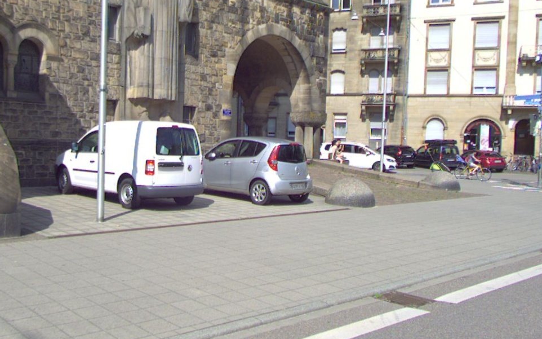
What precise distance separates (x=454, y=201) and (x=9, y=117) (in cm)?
1239

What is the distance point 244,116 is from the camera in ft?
83.5

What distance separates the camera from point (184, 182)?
11.7 metres

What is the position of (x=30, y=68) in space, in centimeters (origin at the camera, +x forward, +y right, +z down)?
(1450, -659, -267)

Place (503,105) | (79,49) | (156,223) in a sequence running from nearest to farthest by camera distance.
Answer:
(156,223) → (79,49) → (503,105)

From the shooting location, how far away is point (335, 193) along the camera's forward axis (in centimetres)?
1473

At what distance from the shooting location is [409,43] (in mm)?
48562

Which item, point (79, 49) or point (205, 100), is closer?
point (79, 49)

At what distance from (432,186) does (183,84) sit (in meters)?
9.46

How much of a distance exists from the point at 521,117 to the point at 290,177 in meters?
37.9

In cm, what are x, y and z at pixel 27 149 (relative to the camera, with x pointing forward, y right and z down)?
(1406, -645, -50)

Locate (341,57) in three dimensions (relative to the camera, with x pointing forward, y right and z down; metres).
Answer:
(50.24, 5.97, -9.44)

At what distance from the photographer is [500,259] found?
354 inches

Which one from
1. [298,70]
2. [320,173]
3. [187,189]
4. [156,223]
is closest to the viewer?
[156,223]

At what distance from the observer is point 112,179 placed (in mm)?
11868

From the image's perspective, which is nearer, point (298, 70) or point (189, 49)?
point (189, 49)

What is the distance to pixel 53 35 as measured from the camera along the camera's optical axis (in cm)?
1443

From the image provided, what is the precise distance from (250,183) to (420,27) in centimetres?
3862

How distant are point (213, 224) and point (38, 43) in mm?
8040

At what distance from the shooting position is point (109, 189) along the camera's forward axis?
39.5 feet

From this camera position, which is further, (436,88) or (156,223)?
(436,88)

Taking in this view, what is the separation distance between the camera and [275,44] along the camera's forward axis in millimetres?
22506

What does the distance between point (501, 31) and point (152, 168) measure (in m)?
42.1
